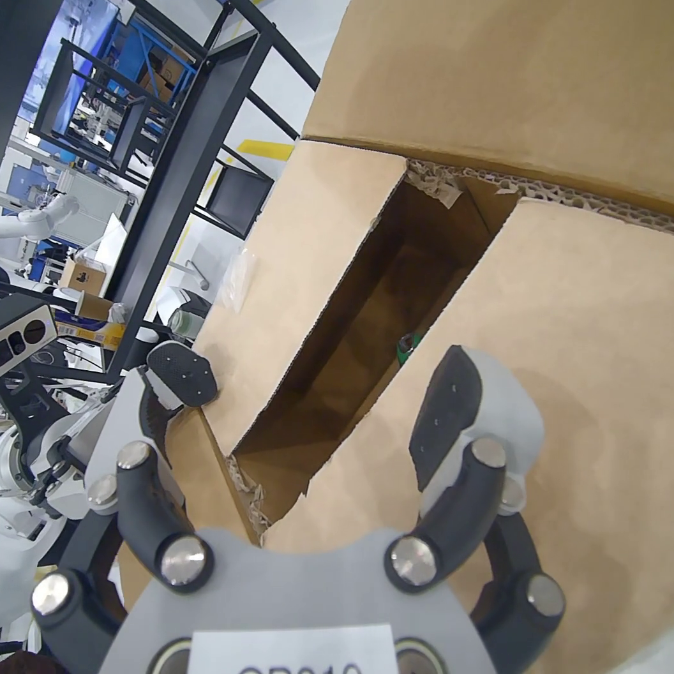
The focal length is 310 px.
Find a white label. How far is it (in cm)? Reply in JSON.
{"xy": [338, 649], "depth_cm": 5.4}
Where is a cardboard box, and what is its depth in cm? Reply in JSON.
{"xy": [80, 274], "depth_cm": 129.4}
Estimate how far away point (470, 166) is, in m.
0.14
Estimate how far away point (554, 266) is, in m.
0.11
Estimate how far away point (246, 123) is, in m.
2.28
